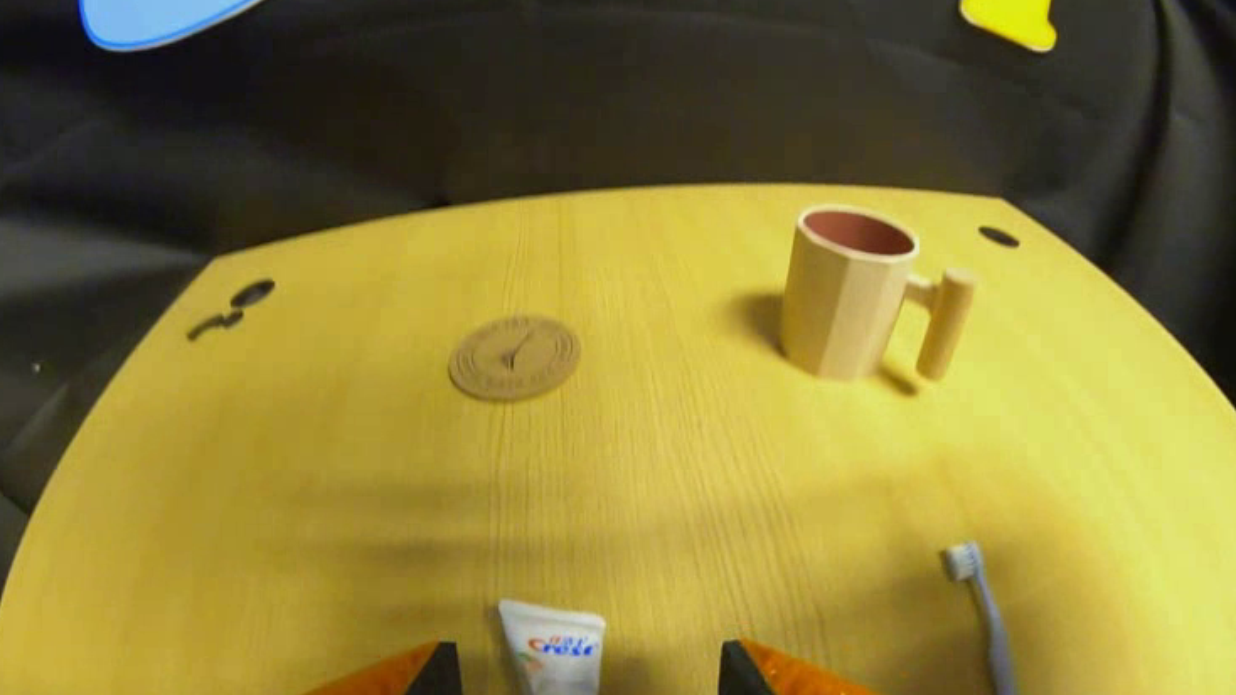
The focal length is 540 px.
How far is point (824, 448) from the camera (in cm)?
29.8
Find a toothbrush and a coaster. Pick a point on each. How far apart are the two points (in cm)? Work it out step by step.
Toothbrush: pixel (987, 628), depth ≈ 20.0 cm
Coaster: pixel (514, 357), depth ≈ 37.4 cm
Difference in the image plane ≈ 30.8 cm
Depth difference = 37.4 − 20.0 = 17.4 cm
Straight-line distance = √(difference in the image plane² + depth difference²) = √(30.8² + 17.4²) = 35.4 cm
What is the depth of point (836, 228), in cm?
32.7
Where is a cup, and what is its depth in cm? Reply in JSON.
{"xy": [849, 291], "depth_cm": 29.0}
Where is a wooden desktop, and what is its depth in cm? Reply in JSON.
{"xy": [277, 504], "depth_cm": 28.4}
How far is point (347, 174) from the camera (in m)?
0.488
